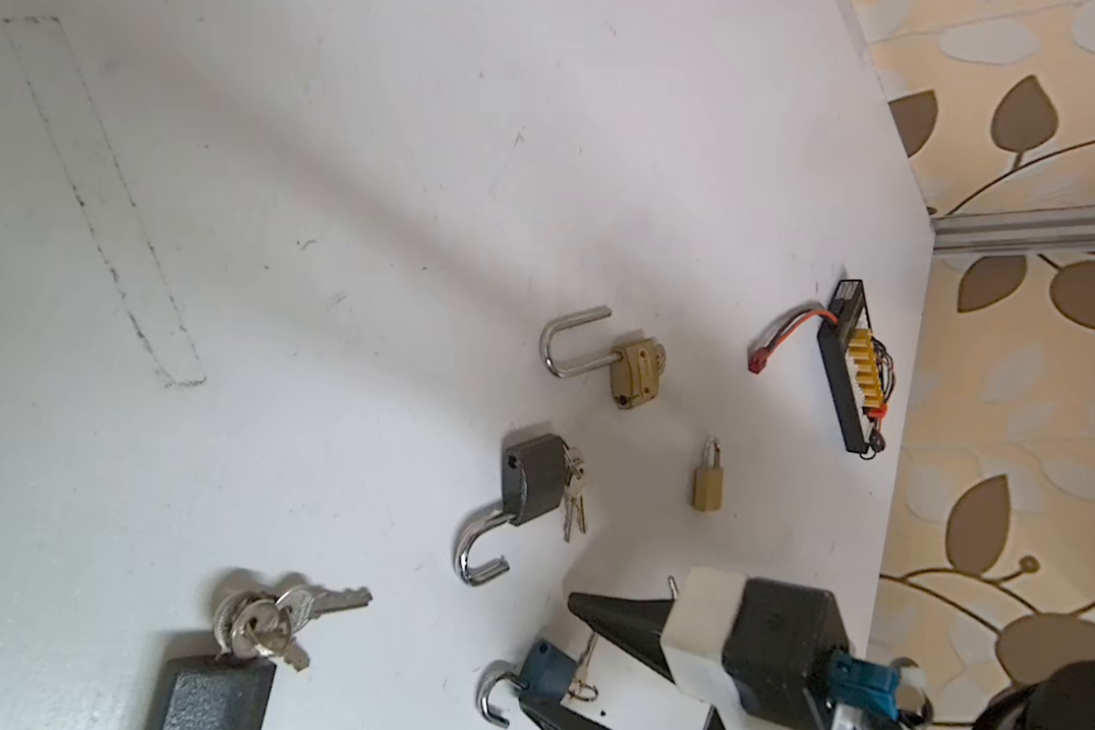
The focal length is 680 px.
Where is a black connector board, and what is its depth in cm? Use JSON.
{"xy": [849, 297], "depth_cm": 56.2}
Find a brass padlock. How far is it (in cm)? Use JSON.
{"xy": [638, 369], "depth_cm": 34.2}
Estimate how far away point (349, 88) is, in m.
0.223
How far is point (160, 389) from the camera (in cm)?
18.7
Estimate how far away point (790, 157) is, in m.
0.487
